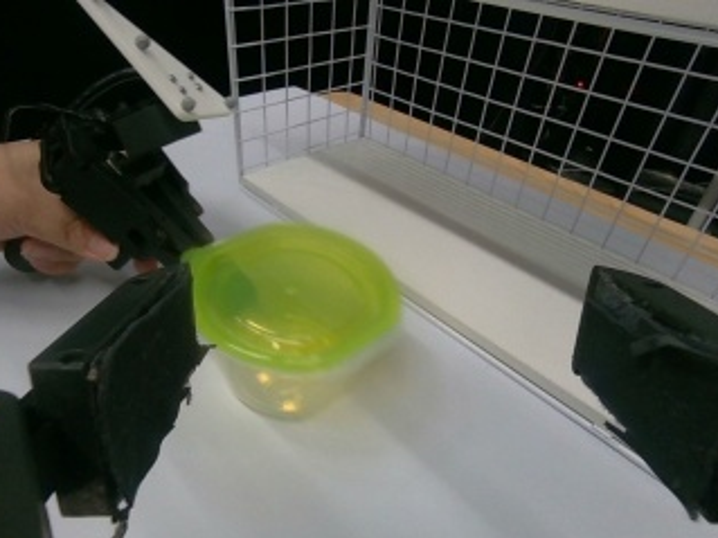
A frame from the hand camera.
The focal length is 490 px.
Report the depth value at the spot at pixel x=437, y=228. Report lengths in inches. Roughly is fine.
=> The spot at pixel x=437, y=228 sits about 15 in away.
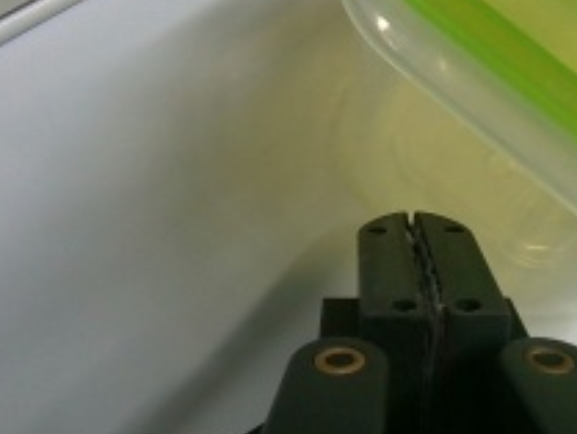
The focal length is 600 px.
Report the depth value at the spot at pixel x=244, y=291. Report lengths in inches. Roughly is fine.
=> The spot at pixel x=244, y=291 sits about 4 in away.
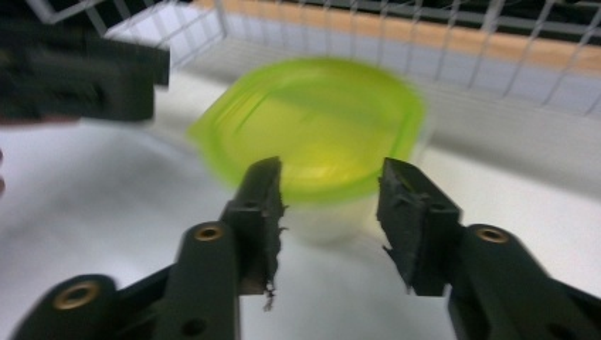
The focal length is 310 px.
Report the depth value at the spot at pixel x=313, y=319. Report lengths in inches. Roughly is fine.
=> The spot at pixel x=313, y=319 sits about 6 in away.
